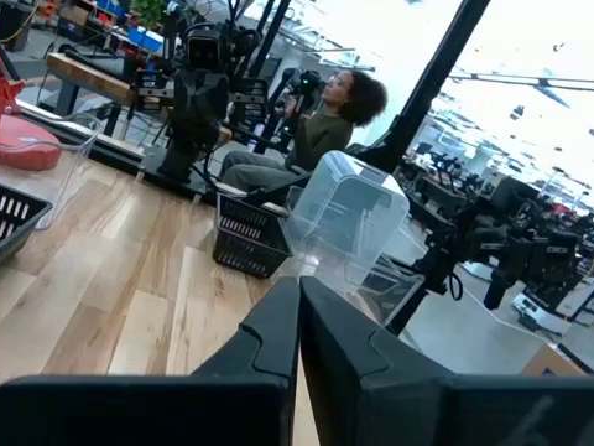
Of the spot at (22, 193) and the spot at (300, 240), is the latter farther from the camera? Write 1 for yes and 0 for no. Answer: 1
Quick one: depth of the spot at (260, 98) in m? Answer: roughly 0.597 meters
closer one? the spot at (12, 274) / the spot at (129, 224) Answer: the spot at (12, 274)
Of the two, the spot at (150, 316) and the spot at (532, 419), which is closest to the camera? Answer: the spot at (532, 419)
